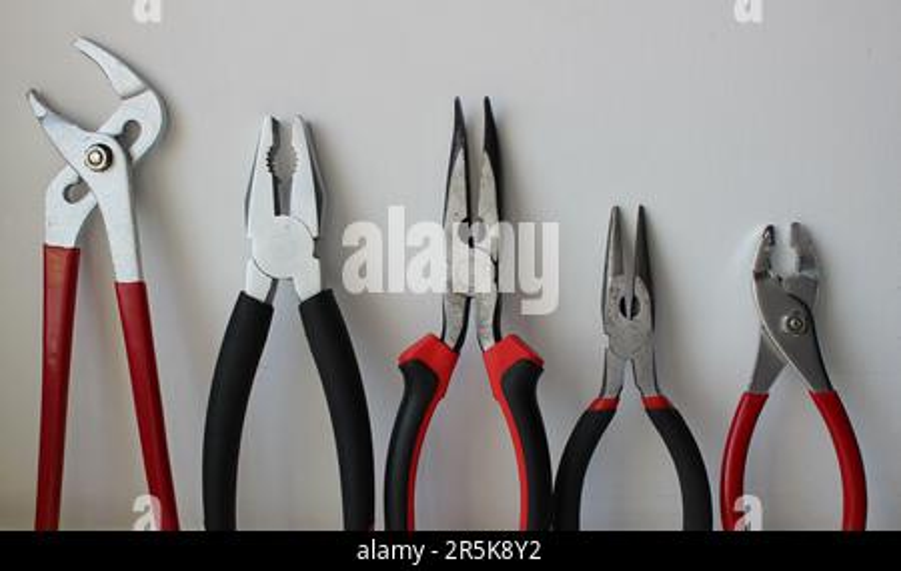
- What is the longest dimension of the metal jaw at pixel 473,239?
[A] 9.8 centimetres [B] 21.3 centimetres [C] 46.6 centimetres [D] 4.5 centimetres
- A
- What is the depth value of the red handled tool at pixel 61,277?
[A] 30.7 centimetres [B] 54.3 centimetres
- B
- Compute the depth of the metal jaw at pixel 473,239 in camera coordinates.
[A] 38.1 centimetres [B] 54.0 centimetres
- B
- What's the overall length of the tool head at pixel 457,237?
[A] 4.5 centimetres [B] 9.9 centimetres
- B
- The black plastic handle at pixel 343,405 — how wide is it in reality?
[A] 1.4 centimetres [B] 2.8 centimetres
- A
